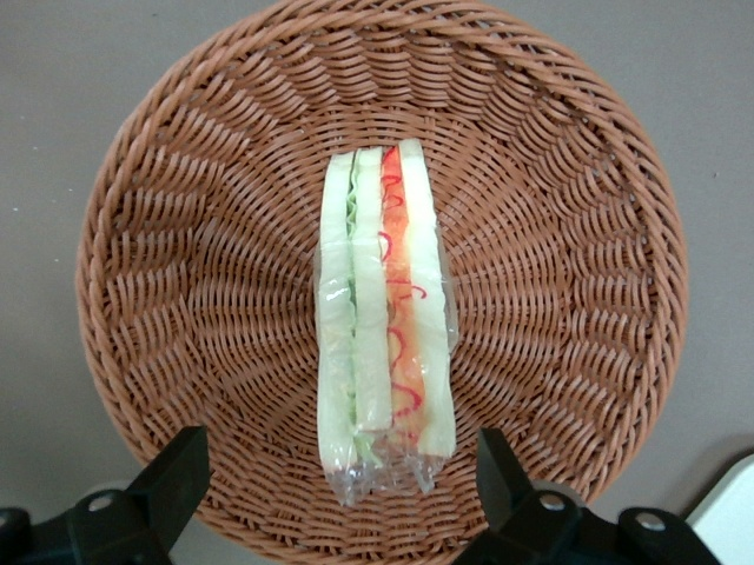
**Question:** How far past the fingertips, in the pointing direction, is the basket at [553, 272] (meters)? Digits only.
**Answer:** 0.099

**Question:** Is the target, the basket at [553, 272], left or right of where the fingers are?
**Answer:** right

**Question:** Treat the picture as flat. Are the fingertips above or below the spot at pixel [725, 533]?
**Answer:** above

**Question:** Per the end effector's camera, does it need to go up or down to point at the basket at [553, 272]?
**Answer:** up

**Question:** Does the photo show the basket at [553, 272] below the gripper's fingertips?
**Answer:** no

